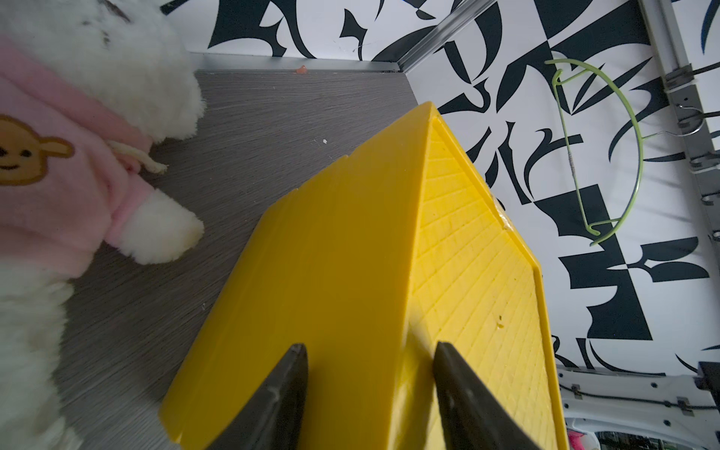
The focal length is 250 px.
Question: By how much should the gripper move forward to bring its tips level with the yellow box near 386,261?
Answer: 2.1 centimetres

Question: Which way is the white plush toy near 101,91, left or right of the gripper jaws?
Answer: Left

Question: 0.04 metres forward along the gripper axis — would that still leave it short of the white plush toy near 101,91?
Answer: Yep

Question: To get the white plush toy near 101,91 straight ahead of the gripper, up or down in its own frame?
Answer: Up

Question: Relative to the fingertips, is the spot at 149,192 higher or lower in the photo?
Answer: Higher

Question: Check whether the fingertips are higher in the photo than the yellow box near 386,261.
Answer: Nope

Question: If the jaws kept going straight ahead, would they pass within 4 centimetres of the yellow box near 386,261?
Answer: Yep

